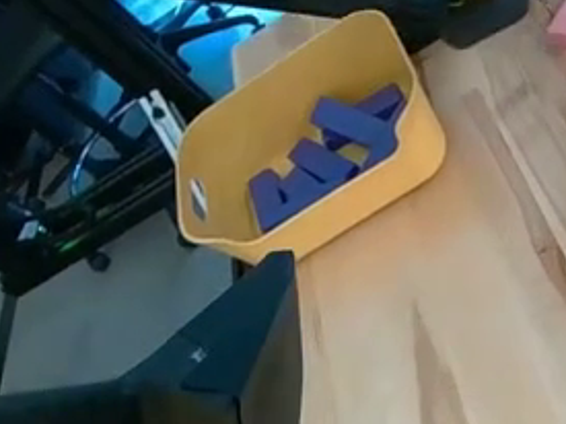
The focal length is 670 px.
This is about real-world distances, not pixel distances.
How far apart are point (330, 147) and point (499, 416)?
0.914 ft

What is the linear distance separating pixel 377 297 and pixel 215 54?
7.032 ft

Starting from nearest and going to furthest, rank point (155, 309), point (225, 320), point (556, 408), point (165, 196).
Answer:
1. point (225, 320)
2. point (556, 408)
3. point (165, 196)
4. point (155, 309)

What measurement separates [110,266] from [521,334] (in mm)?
2121

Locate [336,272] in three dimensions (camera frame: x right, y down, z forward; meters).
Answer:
(0.042, 0.046, 0.512)

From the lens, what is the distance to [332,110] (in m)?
0.565

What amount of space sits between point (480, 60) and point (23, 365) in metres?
2.163

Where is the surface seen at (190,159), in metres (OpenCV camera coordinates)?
(-0.072, -0.043, 0.575)

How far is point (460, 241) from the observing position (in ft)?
1.488

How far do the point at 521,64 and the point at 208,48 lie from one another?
84.68 inches

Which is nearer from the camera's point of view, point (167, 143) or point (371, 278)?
point (371, 278)

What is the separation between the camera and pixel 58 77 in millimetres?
2373

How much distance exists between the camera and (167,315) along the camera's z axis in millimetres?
2062

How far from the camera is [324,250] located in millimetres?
532

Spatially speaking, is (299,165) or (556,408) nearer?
(556,408)

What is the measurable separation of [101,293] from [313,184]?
6.210ft

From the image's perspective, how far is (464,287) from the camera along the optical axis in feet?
1.419

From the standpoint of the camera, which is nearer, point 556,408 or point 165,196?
point 556,408

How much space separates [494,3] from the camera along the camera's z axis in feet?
1.137

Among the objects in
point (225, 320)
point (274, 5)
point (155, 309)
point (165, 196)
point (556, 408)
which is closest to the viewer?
point (225, 320)

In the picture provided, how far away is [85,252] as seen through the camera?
76.1cm

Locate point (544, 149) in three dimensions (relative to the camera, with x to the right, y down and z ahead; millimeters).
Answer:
(184, -44, 447)

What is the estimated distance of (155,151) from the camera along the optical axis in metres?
0.715
